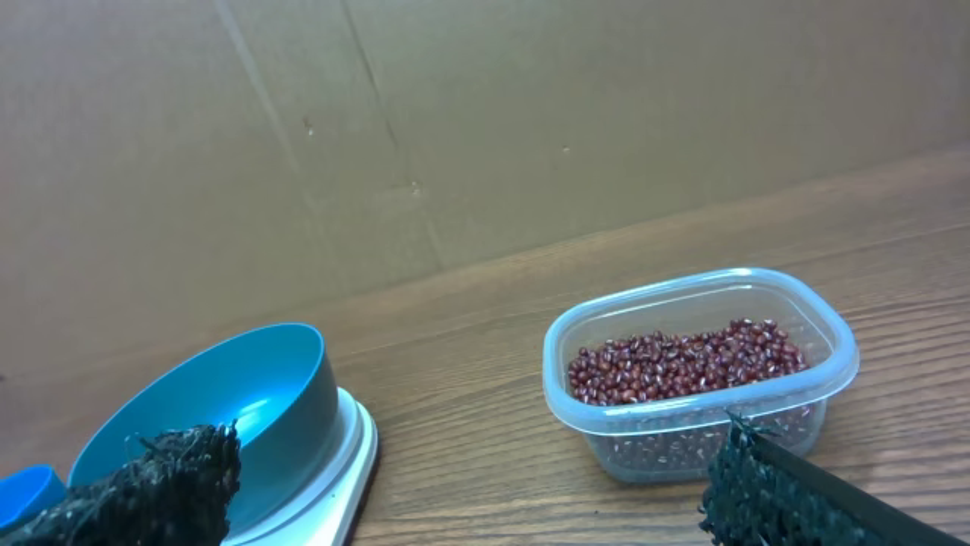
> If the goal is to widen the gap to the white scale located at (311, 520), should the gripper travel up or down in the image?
up
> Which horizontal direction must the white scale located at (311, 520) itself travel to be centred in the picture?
right
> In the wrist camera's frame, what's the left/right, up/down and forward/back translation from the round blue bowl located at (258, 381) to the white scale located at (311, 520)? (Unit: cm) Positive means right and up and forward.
(+7.6, -6.8, -9.3)
